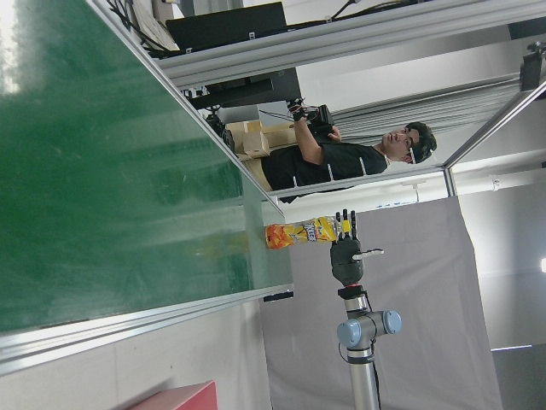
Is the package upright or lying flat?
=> It is standing upright on the table.
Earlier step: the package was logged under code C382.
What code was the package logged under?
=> C382
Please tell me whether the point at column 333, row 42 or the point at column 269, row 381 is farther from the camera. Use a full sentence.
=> Between the point at column 333, row 42 and the point at column 269, row 381, the one lying at greater depth is the point at column 269, row 381.
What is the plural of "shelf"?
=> Shelves
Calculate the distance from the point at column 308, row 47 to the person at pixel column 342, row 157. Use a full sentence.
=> The actual distance between the point at column 308, row 47 and the person at pixel column 342, row 157 is close to 127.8 cm.
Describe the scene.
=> The photo appears turned on its side and shows a green tabletop with a metal frame around it. A robot arm with a dark hand is at an orange and yellow package on the table. A person in a black shirt is beside the table holding a dark device.
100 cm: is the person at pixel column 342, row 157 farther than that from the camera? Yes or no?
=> yes
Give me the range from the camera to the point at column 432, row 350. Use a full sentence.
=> The point at column 432, row 350 is at a depth of 159.7 cm.
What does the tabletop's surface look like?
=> Smooth and shiny
